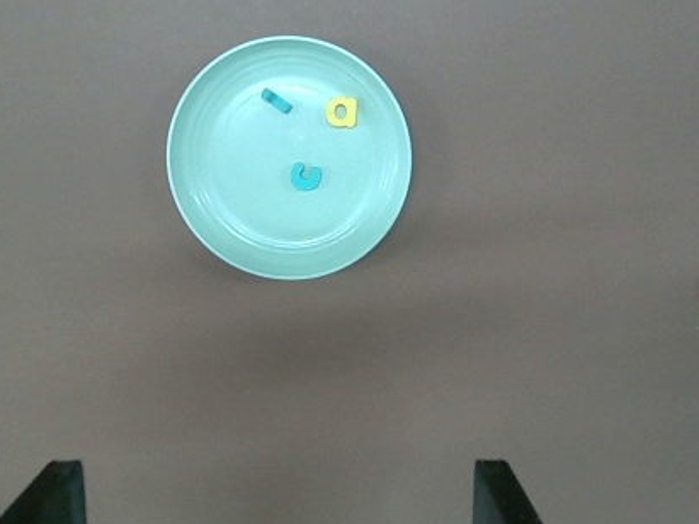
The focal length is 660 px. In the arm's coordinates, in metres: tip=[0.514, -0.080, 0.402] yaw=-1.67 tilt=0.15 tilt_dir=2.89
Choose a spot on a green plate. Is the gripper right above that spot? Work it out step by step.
Green plate: at (247, 123)
Spot straight below the gripper: (321, 186)
Error right in the image ≈ -0.060 m
Error up in the image ≈ 0.054 m
Image right, in the arm's axes = (cos(yaw), sin(yaw)) = (cos(-1.67), sin(-1.67)) = (-0.099, -0.995)
Image up, in the arm's axes = (-sin(yaw), cos(yaw)) = (0.995, -0.099)
Move = error right × image right + error up × image up = -0.060 × (-0.099, -0.995) + 0.054 × (0.995, -0.099) = (0.060, 0.054) m
New position = tip + move = (0.514, -0.080) + (0.060, 0.054) = (0.574, -0.026) m
Length of the move = √(0.060² + 0.054²) = 0.081 m
Lined up (within 0.02 m)? 0.081 ≥ 0.02, so no
